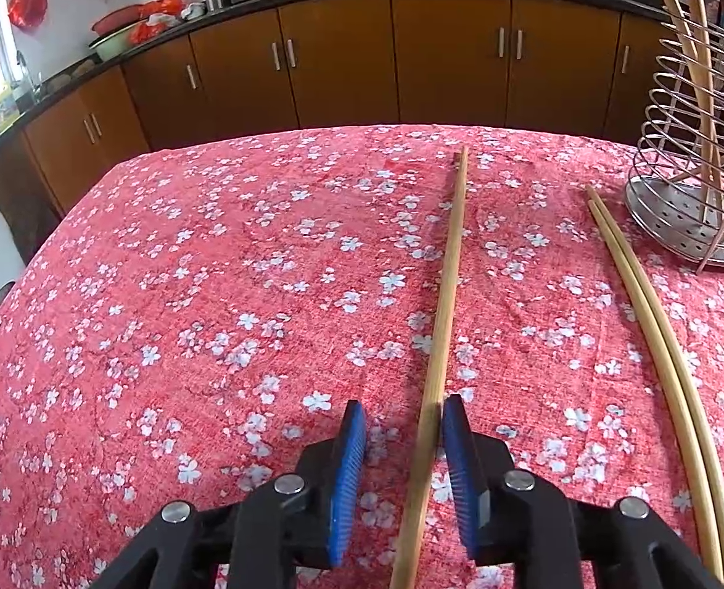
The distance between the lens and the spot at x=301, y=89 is 1226 millimeters.
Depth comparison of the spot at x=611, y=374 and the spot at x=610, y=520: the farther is the spot at x=611, y=374.
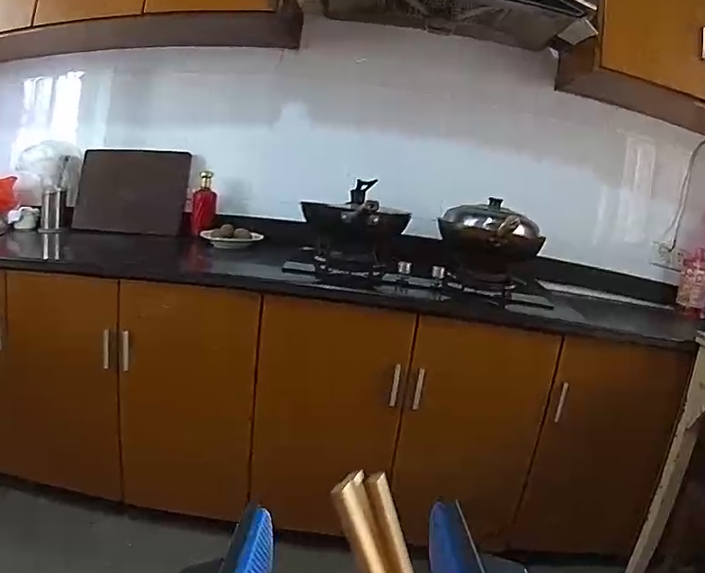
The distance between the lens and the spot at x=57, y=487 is 1498 millimeters.
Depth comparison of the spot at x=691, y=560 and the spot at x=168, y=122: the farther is the spot at x=168, y=122.
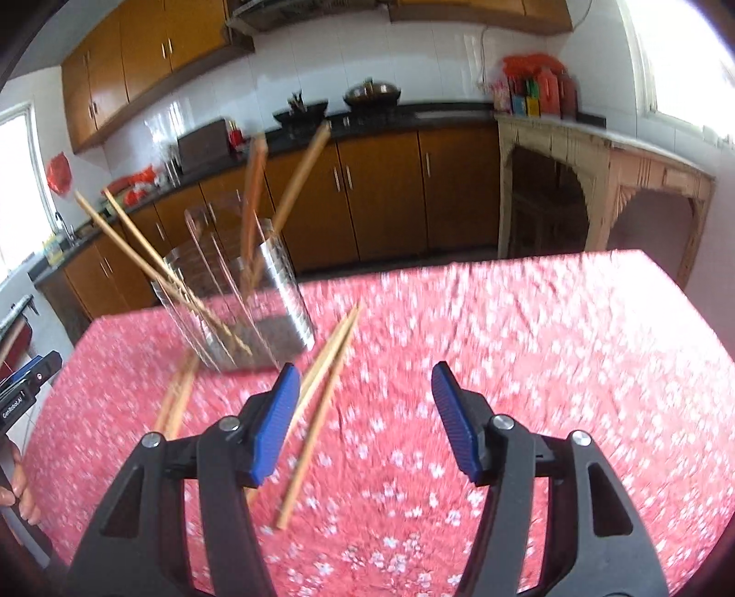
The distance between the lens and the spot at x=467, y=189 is 1287 millimeters.
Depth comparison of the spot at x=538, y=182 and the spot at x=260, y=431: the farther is the spot at x=538, y=182.
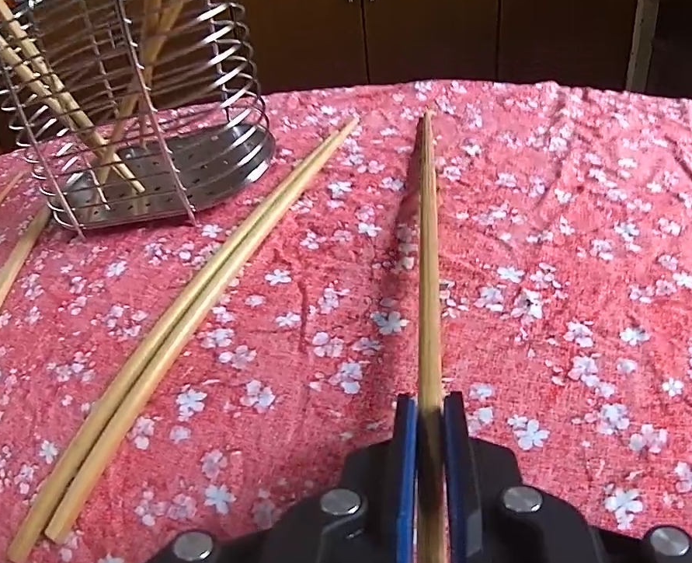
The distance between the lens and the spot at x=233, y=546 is 74 millimeters.
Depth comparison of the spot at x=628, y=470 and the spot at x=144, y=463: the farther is the spot at x=144, y=463.
